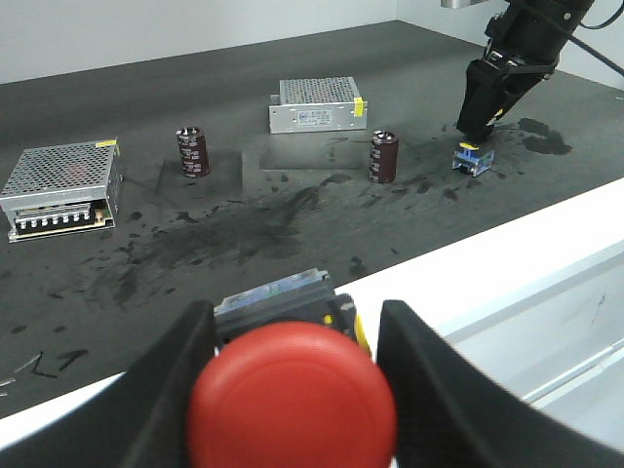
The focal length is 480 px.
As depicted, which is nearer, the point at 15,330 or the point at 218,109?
the point at 15,330

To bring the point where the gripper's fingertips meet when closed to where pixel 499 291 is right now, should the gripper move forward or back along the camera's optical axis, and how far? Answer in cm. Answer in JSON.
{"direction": "forward", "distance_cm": 24.6}

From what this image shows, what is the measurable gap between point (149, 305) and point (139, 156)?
10.71 inches

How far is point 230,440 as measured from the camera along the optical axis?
0.065 meters

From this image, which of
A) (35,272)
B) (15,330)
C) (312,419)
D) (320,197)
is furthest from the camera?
(320,197)

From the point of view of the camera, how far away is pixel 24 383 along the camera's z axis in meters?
0.327

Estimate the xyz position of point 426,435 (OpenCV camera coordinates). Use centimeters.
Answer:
(1.7, 3.0, 6.6)

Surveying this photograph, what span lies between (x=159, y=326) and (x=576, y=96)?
0.678m

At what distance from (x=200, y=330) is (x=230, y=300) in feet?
0.084

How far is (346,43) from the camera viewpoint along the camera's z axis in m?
0.989

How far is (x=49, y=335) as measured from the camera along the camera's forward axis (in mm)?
361

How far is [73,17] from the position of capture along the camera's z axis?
84.2 cm

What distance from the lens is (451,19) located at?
1.000m

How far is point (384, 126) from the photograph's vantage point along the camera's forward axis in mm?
656

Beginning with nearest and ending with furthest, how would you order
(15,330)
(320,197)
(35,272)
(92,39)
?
(15,330), (35,272), (320,197), (92,39)

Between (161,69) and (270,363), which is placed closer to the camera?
(270,363)

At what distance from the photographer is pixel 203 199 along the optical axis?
1.688ft

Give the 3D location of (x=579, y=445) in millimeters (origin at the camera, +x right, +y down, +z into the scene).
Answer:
(35, 29, 61)

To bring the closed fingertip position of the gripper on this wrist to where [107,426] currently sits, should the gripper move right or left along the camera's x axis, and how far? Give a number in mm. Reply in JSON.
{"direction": "left", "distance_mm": 27}

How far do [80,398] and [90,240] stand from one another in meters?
0.199

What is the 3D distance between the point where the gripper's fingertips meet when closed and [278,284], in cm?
1.4

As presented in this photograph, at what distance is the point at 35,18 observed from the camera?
2.681 ft

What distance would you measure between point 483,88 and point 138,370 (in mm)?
467

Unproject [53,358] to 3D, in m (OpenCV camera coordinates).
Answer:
(-0.176, 0.104, 0.344)

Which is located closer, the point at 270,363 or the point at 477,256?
the point at 270,363

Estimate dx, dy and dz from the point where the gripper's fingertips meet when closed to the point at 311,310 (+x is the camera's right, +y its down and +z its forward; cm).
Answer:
(0.2, -0.8, -1.1)

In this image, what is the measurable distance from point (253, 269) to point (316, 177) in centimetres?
16.7
